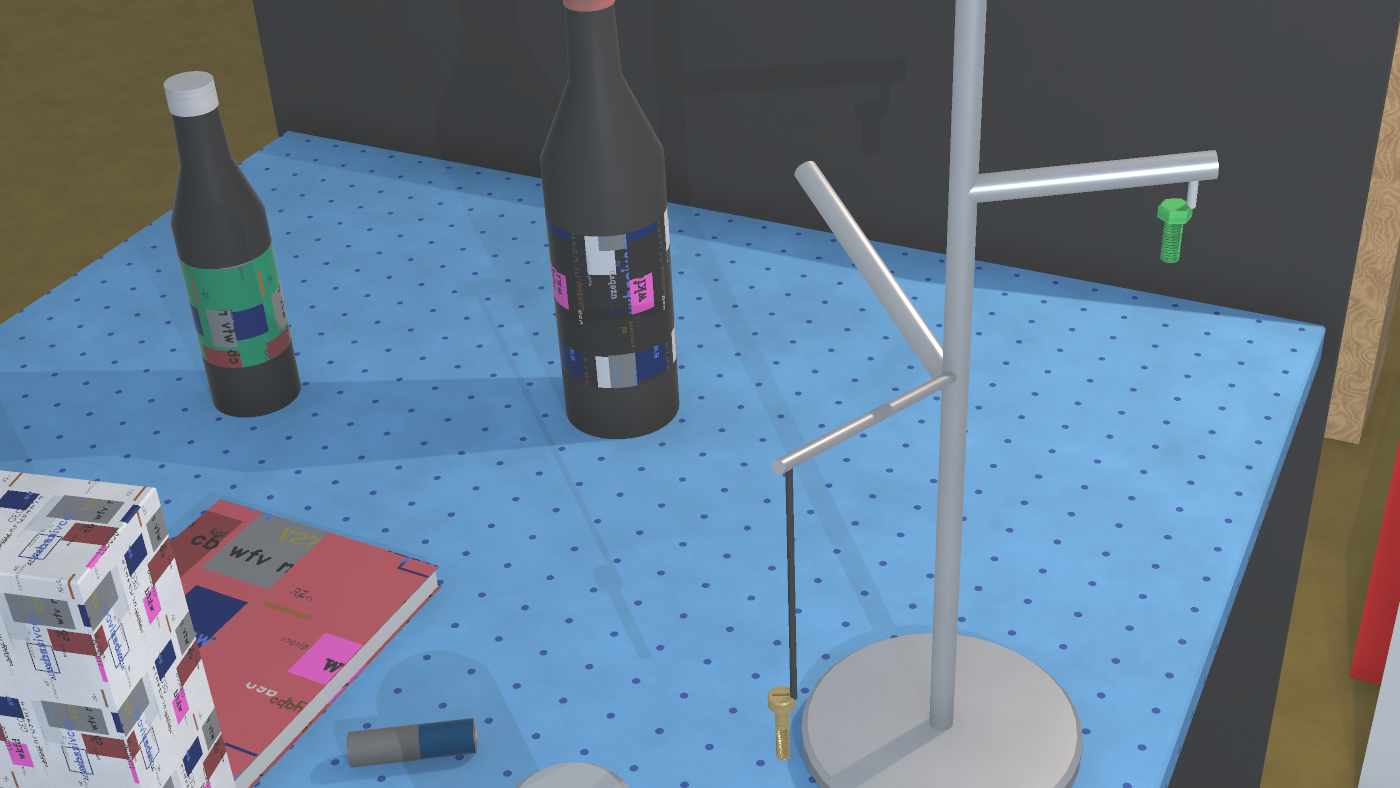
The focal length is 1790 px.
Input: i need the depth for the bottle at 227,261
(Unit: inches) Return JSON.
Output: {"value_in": 44.8}
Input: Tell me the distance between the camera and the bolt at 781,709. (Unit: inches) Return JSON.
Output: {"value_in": 28.7}
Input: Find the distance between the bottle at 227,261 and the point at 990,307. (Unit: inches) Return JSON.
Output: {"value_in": 20.8}
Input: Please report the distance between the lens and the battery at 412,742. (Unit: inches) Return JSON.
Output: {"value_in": 36.1}
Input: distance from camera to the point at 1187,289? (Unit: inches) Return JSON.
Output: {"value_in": 50.0}
